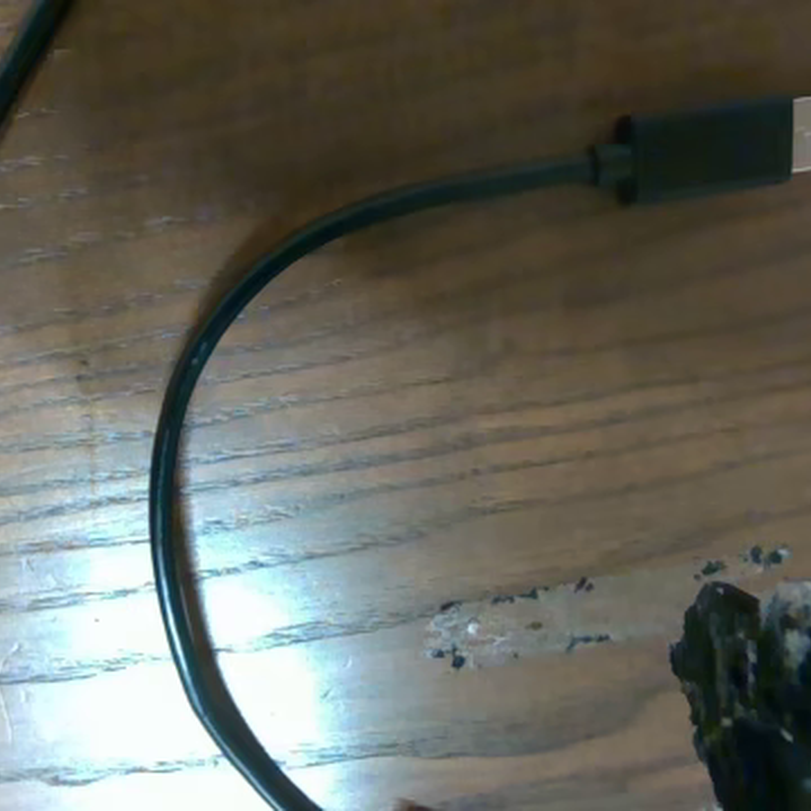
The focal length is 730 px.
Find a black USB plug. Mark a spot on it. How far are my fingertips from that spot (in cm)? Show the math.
Where the fingertips would meet: at (298, 670), depth ≈ 9.5 cm
Black USB plug: at (728, 147), depth ≈ 12.3 cm
Ahead = object depth - fingertip depth = 12.3 - 9.5 = 2.8 cm
Right of the fingertips ≈ 7.3 cm
Down from the fingertips ≈ -7.8 cm
Straight-line distance = √(ahead² + right² + down²) = √(2.8² + 7.3² + (-7.8)²) = 11.0 cm
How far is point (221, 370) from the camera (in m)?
0.138
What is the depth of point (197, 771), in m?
0.158
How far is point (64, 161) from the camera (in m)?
0.129
